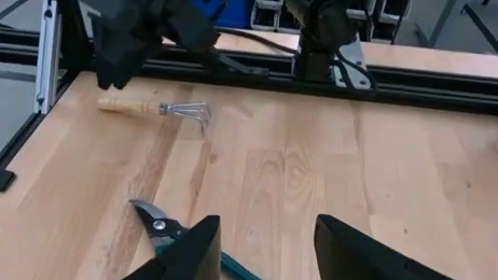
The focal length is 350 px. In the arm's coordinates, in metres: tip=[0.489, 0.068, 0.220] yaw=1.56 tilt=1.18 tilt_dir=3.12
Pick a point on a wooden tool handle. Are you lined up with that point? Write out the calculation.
Wooden tool handle: at (121, 106)
Going straight down, the gripper lands: below the image
Error right in the image ≈ -0.161 m
Error up in the image ≈ 0.338 m
Image right, in the arm's axes = (cos(yaw), sin(yaw)) = (cos(1.56), sin(1.56)) = (0.011, 1.000)
Image up, in the arm's axes = (-sin(yaw), cos(yaw)) = (-1.000, 0.011)
Move = error right × image right + error up × image up = -0.161 × (0.011, 1.000) + 0.338 × (-1.000, 0.011) = (-0.340, -0.157) m
New position = tip + move = (0.489, 0.068) + (-0.340, -0.157) = (0.149, -0.089) m
Length of the move = √((-0.340)² + (-0.157)²) = 0.374 m
Lined up (within 0.02 m)? 0.374 ≥ 0.02, so no
